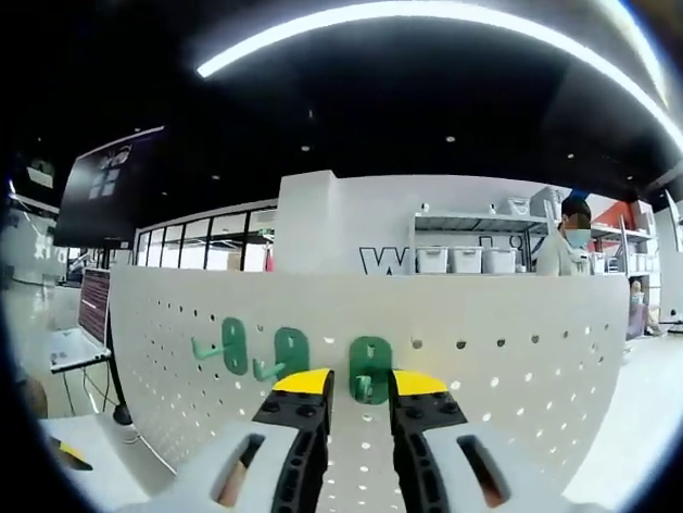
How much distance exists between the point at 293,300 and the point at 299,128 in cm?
260.7

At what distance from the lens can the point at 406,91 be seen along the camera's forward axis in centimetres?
166.7

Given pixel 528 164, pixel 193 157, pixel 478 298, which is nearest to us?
pixel 478 298

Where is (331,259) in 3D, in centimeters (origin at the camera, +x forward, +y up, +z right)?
(269.0, -3.2, -11.4)

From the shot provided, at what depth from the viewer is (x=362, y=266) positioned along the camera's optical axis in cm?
264.4

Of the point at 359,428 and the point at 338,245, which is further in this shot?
the point at 338,245

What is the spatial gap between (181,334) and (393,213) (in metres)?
2.65

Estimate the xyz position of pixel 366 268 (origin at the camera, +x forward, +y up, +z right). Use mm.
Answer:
(2625, -143, 287)

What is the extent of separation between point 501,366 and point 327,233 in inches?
102.44

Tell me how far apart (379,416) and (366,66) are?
2.21 metres

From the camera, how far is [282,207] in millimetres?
2885

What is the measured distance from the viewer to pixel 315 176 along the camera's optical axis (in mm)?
2832

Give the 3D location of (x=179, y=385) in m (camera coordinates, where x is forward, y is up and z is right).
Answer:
(0.171, -0.135, -0.176)

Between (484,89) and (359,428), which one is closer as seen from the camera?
(359,428)

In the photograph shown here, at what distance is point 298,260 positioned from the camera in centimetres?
269.8

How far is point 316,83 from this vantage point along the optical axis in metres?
1.68

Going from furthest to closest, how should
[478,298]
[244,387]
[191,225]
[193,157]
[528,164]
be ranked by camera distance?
[191,225] > [193,157] > [528,164] > [244,387] > [478,298]

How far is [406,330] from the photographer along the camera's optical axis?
12.0 centimetres

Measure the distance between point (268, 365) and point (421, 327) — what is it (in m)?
0.10

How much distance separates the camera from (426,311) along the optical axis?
11.8 centimetres

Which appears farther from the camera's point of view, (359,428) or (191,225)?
(191,225)

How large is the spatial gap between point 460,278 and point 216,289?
173 millimetres

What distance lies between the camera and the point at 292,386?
85mm
